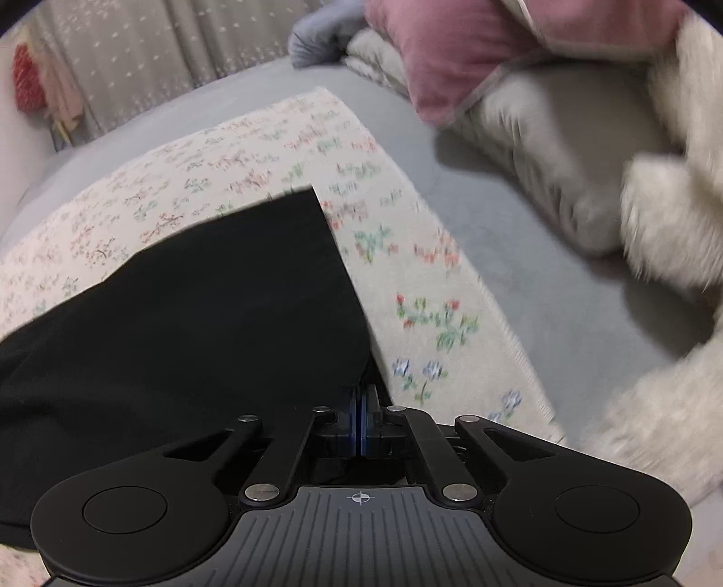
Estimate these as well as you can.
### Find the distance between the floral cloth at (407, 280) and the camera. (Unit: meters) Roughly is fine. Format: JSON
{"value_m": 0.22}

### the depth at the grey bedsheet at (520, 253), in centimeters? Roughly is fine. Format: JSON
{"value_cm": 21}

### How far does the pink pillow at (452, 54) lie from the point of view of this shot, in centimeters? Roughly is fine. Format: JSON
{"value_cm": 21}

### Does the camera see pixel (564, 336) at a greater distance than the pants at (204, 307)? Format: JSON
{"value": false}

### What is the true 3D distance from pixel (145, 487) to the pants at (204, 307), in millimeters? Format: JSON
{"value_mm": 191}

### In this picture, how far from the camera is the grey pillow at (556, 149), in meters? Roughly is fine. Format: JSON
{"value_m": 0.17}

